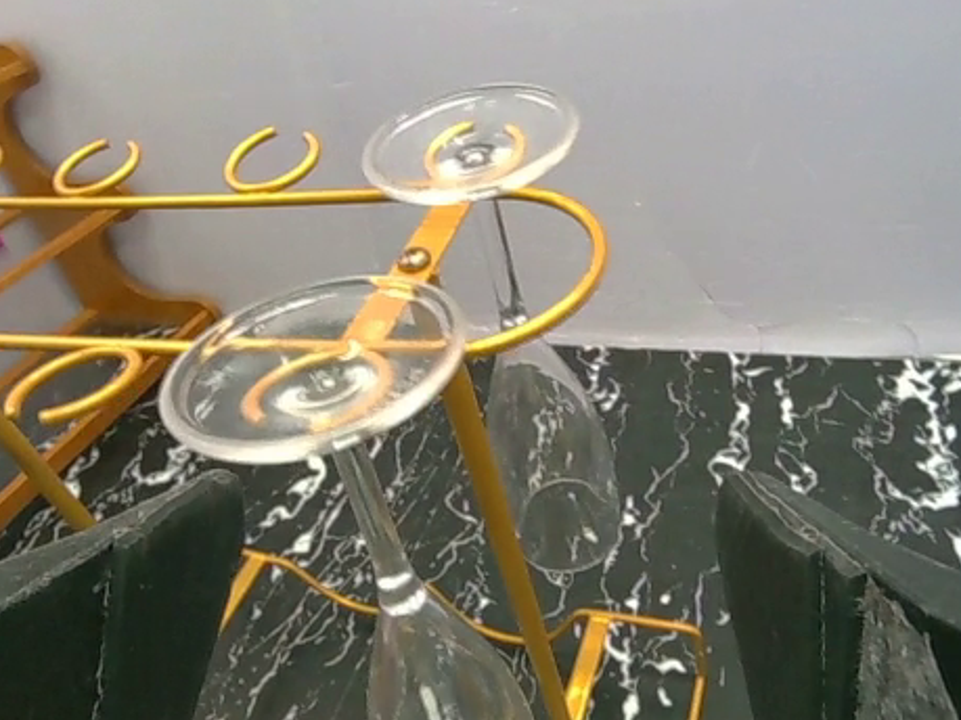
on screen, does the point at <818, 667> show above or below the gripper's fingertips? below
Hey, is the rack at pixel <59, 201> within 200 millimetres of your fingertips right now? no
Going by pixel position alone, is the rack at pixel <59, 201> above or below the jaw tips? above
